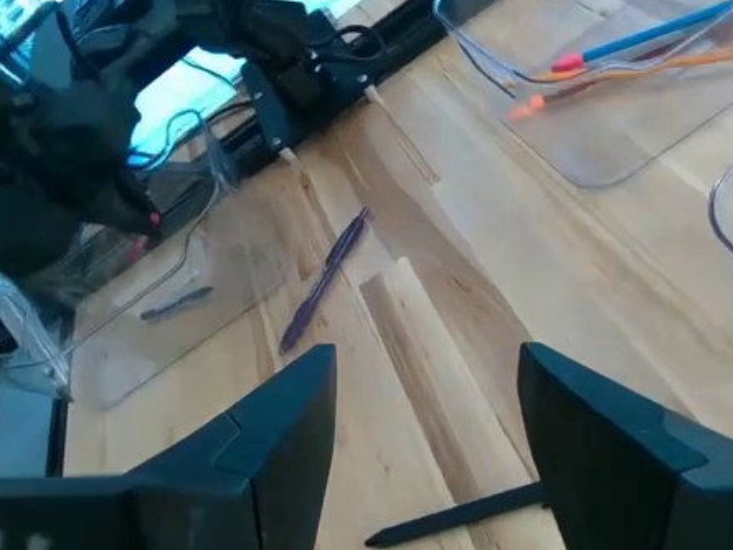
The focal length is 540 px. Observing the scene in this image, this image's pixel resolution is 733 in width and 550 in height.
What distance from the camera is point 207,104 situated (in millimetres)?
714

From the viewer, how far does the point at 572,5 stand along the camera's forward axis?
0.466 m

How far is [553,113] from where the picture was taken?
41.2cm

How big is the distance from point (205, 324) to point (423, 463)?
251mm

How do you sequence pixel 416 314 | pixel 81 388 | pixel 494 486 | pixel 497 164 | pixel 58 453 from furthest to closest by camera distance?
1. pixel 81 388
2. pixel 58 453
3. pixel 497 164
4. pixel 416 314
5. pixel 494 486

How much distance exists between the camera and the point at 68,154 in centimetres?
36.8

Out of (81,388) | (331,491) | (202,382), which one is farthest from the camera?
(81,388)

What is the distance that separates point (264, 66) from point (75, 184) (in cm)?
23.1

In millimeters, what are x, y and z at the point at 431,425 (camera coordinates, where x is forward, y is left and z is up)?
(328, -41, -93)

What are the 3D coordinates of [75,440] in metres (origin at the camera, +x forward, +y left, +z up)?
(0.490, 0.264, -0.150)

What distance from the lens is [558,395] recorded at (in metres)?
0.086

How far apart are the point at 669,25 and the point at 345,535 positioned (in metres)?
0.426

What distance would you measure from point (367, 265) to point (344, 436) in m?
0.136

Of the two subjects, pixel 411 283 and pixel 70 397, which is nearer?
pixel 411 283

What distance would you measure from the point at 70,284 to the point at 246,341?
282 mm

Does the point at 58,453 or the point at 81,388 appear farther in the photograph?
the point at 81,388

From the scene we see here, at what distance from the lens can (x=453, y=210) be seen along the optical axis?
411 mm

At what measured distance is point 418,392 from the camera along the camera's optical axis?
0.345 metres

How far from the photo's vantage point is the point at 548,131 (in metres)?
0.405

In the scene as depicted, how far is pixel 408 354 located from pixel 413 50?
0.335 m

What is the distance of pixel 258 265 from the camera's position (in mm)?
491

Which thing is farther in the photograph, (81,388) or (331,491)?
(81,388)

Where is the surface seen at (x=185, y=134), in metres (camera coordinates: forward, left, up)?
(0.701, 0.235, 0.183)
